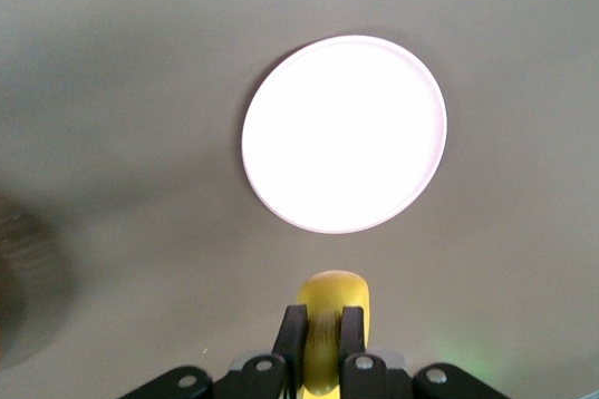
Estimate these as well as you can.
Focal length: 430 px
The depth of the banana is 0.16 m.
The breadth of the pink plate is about 0.20 m.
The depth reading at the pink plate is 0.41 m.
